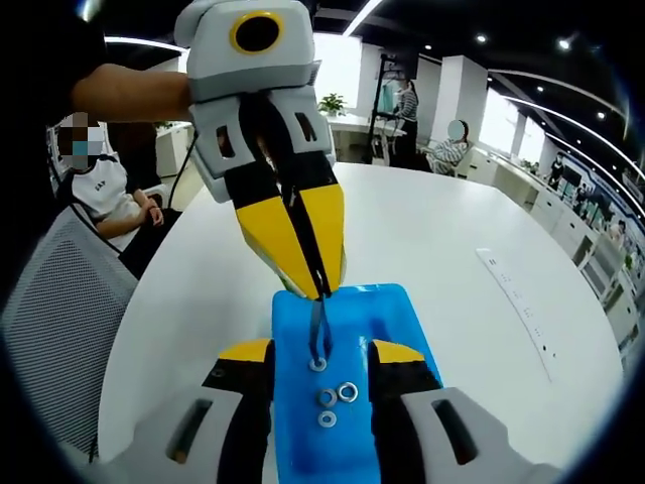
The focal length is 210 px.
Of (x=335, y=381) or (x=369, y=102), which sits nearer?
(x=335, y=381)

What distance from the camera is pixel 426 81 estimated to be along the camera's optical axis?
2884 millimetres

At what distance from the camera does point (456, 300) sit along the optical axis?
0.246 metres

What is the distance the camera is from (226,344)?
0.599 ft

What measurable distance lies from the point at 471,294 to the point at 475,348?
9.2cm

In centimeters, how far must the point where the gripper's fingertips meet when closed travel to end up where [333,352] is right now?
7.5

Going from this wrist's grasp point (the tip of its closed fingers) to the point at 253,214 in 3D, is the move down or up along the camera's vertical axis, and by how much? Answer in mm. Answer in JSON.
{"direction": "up", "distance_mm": 75}

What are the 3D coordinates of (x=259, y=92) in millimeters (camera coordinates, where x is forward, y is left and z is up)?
(104, 40, 97)

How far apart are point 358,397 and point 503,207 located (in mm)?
818

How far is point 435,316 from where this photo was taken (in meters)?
0.227

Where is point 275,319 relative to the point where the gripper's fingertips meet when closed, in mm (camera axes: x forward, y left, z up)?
(39, 43, 3)

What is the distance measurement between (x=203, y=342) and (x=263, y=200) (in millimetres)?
180

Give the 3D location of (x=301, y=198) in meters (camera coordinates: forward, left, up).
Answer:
(0.093, 0.010, 0.022)

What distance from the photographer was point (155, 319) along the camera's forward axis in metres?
0.185

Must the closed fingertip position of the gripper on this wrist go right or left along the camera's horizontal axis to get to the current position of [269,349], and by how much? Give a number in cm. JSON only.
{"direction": "left", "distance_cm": 3.0}

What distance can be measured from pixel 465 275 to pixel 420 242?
0.099m

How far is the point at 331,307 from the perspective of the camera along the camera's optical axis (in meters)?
0.196

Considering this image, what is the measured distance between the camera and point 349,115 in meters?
2.877

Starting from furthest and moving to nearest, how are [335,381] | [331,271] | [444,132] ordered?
[444,132], [335,381], [331,271]

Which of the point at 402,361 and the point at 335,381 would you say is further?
the point at 335,381

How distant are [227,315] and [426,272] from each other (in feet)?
0.891

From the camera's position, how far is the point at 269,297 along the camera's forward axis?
23.6 centimetres

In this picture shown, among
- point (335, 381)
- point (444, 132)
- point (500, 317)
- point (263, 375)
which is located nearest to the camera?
point (263, 375)

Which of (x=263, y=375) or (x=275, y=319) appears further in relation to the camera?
(x=275, y=319)

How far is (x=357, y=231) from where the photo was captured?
35.5 centimetres

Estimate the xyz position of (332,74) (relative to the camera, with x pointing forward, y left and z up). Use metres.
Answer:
(3.004, -0.150, 3.202)

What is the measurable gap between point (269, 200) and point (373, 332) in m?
0.179
